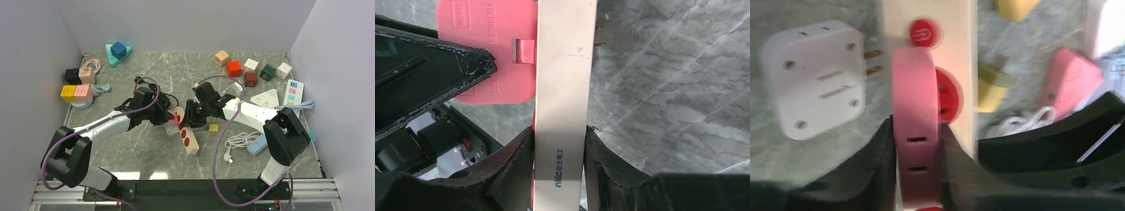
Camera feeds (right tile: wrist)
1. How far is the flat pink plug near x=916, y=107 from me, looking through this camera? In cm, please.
It's roughly 11.7 centimeters from the lens.
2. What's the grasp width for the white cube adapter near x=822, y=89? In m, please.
Looks like 0.057 meters.
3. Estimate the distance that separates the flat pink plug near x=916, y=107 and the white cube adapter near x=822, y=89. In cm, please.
About 8.7 centimeters.
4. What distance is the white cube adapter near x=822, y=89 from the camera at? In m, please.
0.182 meters.
